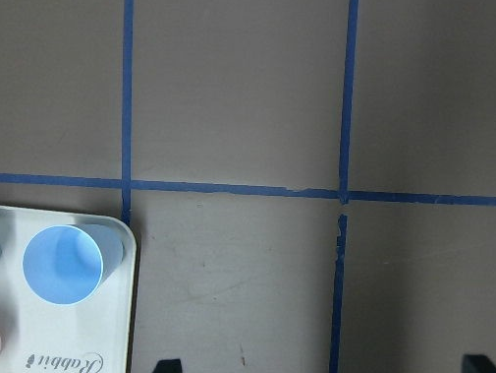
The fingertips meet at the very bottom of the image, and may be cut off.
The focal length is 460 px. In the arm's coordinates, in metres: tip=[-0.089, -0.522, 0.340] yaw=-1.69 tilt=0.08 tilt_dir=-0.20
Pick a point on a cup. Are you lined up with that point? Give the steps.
Cup: at (69, 260)
Where the gripper would land: (296, 242)
Offset right in the image ≈ -0.244 m
Offset up in the image ≈ -0.012 m
Image right, in the arm's axes = (cos(yaw), sin(yaw)) = (cos(-1.69), sin(-1.69)) = (-0.119, -0.993)
Image up, in the arm's axes = (-sin(yaw), cos(yaw)) = (0.993, -0.119)
Move = offset right × image right + offset up × image up = -0.244 × (-0.119, -0.993) + (-0.012) × (0.993, -0.119) = (0.017, 0.244) m
Target = tip + move = (-0.089, -0.522) + (0.017, 0.244) = (-0.072, -0.278) m
Length of the move = √(0.017² + 0.244²) = 0.245 m
Lined up (within 0.02 m)? 0.245 ≥ 0.02, so no
